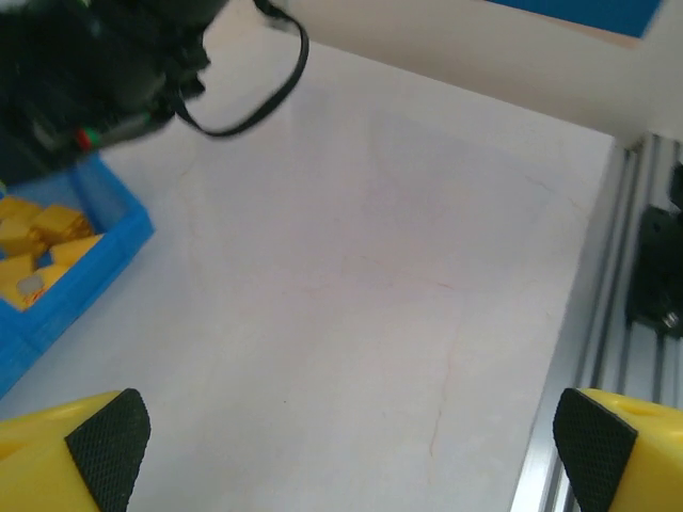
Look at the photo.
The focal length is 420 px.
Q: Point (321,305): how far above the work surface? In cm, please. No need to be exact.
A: Relative to the work surface, the height of point (321,305) is 0 cm.
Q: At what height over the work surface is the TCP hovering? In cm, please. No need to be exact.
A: To bring its tips level with the work surface, the hand must descend 25 cm.
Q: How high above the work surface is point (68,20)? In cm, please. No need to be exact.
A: Relative to the work surface, the height of point (68,20) is 28 cm.
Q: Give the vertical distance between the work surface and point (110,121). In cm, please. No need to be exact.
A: Point (110,121) is 24 cm above the work surface.
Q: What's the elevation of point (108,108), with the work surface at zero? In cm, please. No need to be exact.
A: Point (108,108) is 24 cm above the work surface.
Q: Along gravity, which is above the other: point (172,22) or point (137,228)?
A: Of point (172,22) and point (137,228), point (172,22) is higher.
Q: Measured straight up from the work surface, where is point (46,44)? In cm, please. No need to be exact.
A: Point (46,44) is 27 cm above the work surface.
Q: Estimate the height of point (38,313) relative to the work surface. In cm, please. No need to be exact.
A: Point (38,313) is 5 cm above the work surface.
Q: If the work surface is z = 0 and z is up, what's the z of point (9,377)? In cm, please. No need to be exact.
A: Point (9,377) is 3 cm above the work surface.
